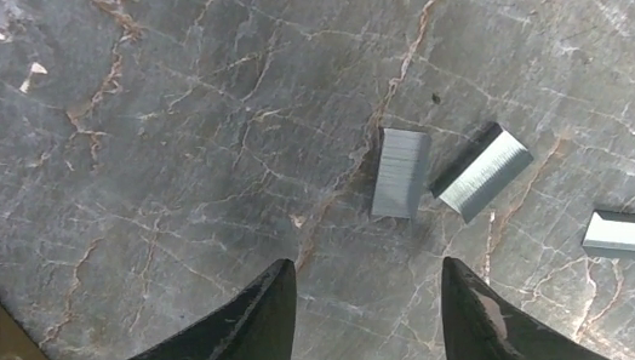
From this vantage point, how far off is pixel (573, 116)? approx. 13.5 centimetres
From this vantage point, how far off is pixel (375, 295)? approx. 16.1 centimetres
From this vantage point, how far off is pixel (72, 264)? approx. 15.9 centimetres
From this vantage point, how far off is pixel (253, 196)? approx. 14.8 centimetres
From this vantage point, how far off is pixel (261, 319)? approx. 10.0 centimetres
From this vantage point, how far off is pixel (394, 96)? approx. 13.4 centimetres
